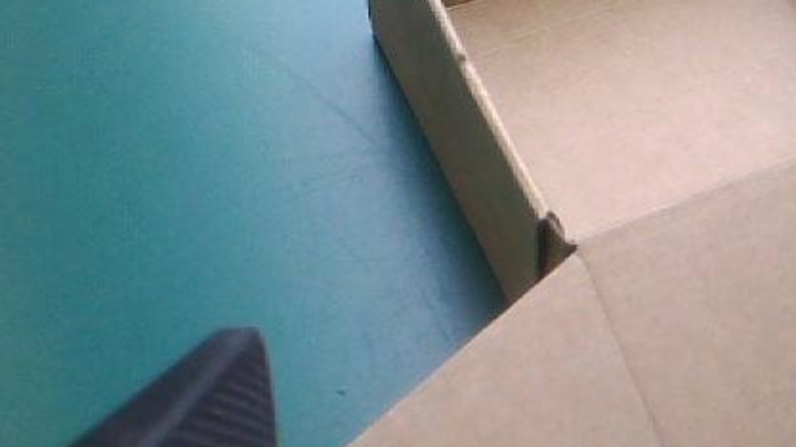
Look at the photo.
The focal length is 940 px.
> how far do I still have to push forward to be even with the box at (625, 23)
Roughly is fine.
351 millimeters
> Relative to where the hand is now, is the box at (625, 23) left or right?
right
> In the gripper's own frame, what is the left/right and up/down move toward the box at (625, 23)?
right: 49 millimeters and down: 39 millimeters
